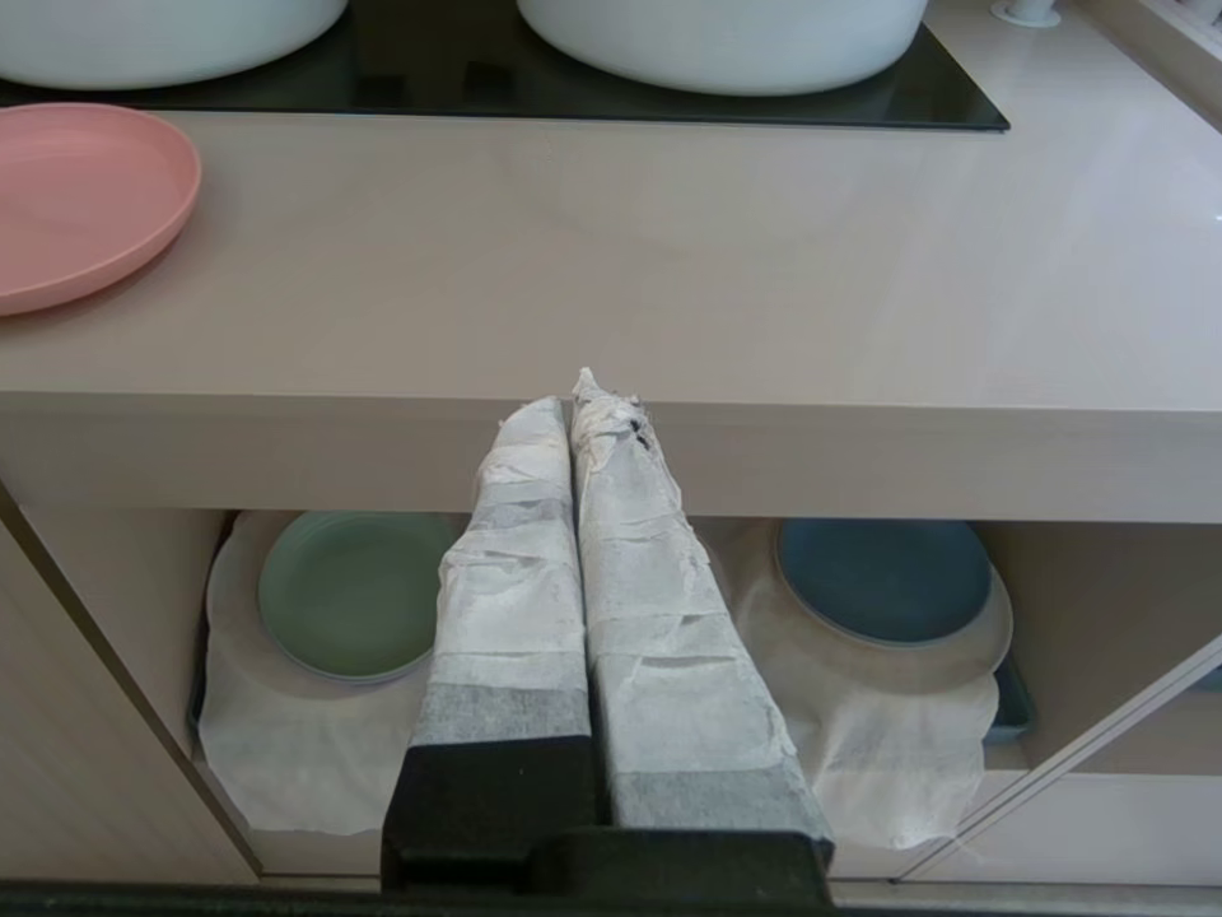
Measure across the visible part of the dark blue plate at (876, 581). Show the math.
True span ≈ 19.5 cm
Endpoints: (786, 580), (991, 584)
Span in the image = √((991 − 786)² + (584 − 580)²) = 205 px
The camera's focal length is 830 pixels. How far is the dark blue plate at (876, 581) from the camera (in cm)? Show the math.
Depth = focal length × true span / span in the image = 830 × 19.5 / 205 = 79.0 cm
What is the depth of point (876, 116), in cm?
58.1
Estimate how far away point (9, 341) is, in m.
0.401
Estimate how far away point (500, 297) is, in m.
0.435
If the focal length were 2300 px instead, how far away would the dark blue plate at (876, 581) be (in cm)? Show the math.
Depth = focal length × true span / span in the image = 2300 × 19.5 / 205 = 218.8 cm
